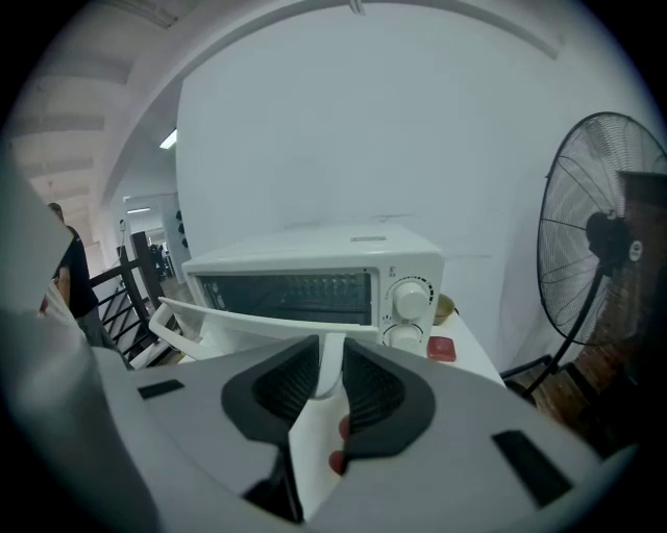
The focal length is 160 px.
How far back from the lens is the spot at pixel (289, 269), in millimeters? Roughly 184 millimeters.
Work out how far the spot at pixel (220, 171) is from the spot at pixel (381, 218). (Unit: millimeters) roughly 673 millimeters
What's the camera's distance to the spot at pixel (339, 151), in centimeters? The camera is 43.4 centimeters from the spot at pixel (339, 151).
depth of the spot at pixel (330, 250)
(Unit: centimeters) Looks like 18.1 centimeters.
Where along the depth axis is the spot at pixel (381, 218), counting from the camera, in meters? I'd estimate 0.485 meters.
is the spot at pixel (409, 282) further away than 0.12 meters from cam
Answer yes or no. Yes.
